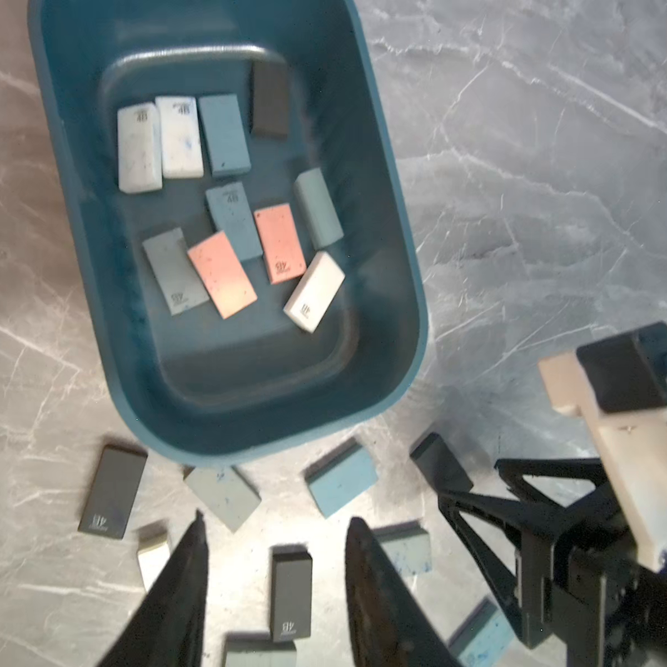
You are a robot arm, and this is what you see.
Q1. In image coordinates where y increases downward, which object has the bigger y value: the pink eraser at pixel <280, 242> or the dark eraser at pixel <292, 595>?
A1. The dark eraser.

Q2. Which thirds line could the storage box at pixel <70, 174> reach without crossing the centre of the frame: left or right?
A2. Left.

